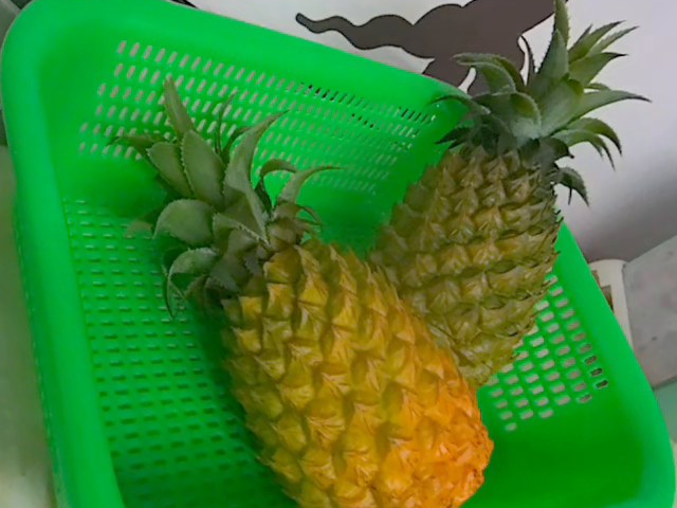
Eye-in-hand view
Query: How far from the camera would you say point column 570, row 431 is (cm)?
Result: 47.7
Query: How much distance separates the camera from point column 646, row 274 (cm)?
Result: 67.7
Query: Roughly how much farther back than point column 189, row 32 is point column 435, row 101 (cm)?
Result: 11.6
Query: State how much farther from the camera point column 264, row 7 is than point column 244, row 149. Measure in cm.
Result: 21.9
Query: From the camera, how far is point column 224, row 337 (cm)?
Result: 33.1
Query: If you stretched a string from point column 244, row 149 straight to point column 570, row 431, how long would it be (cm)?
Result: 27.0
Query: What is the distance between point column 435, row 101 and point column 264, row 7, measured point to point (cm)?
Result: 18.5
